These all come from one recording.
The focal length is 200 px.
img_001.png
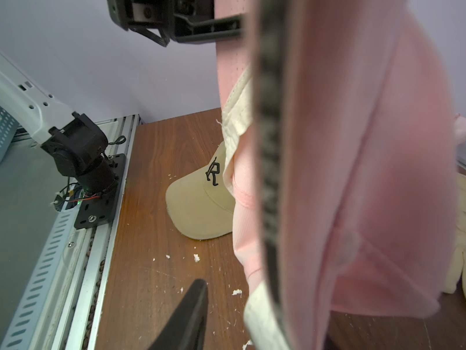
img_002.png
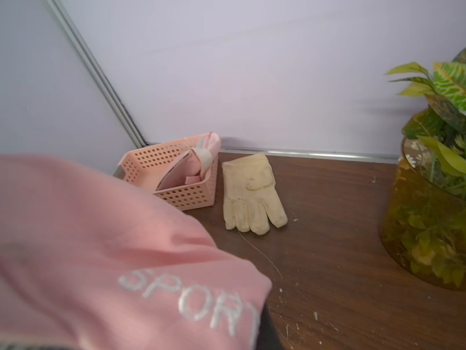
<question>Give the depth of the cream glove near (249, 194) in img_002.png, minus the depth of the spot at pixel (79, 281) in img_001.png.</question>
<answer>6.3 inches.</answer>
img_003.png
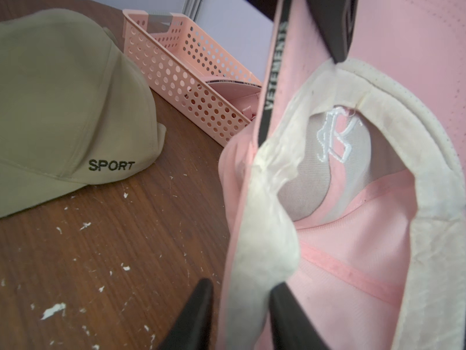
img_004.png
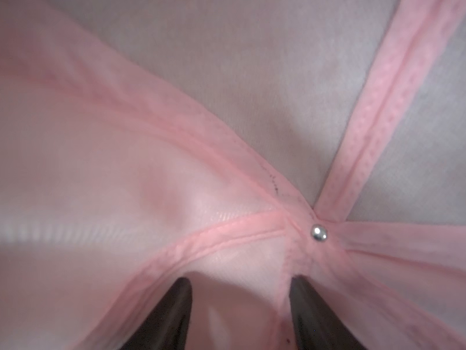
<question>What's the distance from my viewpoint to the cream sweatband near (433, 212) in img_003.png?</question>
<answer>5.5 inches.</answer>
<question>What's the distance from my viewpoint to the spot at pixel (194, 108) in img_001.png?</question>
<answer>26.6 inches.</answer>
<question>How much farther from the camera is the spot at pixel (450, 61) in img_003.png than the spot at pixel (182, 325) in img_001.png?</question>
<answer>2.9 inches.</answer>
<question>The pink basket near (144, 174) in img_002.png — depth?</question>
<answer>25.8 inches.</answer>
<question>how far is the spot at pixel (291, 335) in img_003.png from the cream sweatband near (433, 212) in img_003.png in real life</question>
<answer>5.9 inches.</answer>
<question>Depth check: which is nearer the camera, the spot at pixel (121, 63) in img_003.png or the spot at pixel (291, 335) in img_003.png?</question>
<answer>The spot at pixel (291, 335) in img_003.png.</answer>
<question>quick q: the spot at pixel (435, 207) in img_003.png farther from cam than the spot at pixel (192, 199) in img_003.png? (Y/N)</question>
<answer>N.</answer>
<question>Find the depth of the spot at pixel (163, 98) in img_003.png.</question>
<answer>15.7 inches.</answer>
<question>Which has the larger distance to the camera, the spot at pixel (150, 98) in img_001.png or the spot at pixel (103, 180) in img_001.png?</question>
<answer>The spot at pixel (150, 98) in img_001.png.</answer>
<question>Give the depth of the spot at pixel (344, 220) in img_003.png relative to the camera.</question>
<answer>6.5 inches.</answer>
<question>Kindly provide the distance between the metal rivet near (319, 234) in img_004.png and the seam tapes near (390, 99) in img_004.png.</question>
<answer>2.4 inches.</answer>
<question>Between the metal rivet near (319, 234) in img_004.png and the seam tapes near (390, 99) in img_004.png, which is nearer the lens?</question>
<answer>The seam tapes.</answer>
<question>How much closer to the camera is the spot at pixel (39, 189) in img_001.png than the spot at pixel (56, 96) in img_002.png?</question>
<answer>3.4 inches.</answer>
